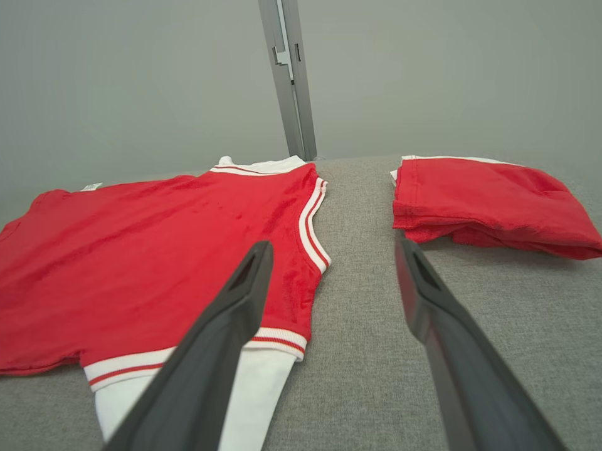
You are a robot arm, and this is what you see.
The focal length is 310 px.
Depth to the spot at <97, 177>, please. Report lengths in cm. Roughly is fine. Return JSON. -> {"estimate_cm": 85}
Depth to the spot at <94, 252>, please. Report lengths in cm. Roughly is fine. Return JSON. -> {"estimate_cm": 33}
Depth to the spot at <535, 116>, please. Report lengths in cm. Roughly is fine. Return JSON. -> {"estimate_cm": 64}
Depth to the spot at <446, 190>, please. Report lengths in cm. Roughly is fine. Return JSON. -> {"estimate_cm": 28}
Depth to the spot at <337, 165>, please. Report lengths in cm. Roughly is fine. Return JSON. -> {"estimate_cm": 44}
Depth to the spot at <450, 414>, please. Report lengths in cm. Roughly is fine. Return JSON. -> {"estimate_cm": 6}
